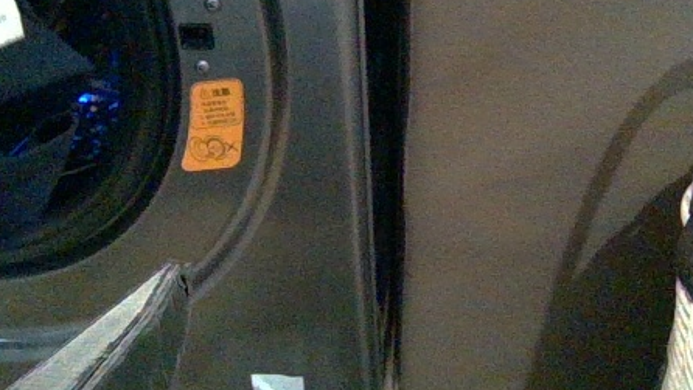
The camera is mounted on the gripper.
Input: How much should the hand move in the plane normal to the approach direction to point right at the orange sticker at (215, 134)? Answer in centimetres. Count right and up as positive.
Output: (-9.7, -10.1)
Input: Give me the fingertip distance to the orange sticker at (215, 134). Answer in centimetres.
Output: 25.9
